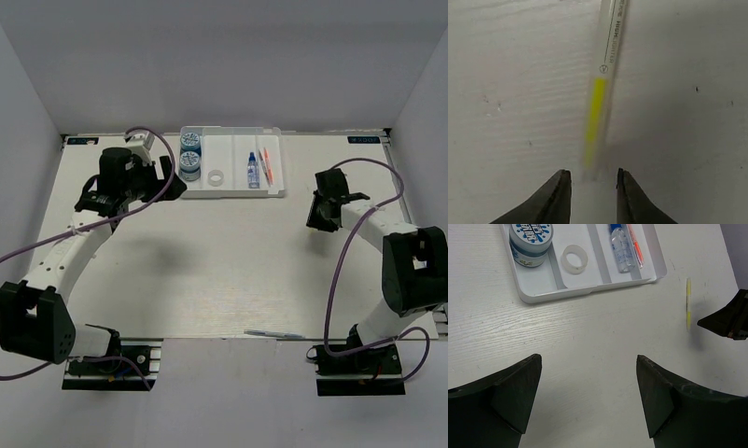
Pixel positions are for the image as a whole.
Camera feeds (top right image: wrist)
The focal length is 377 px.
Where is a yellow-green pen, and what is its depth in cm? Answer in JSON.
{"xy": [614, 28], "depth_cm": 15.7}
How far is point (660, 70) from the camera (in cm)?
16.2
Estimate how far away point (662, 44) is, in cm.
15.8
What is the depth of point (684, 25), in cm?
15.4
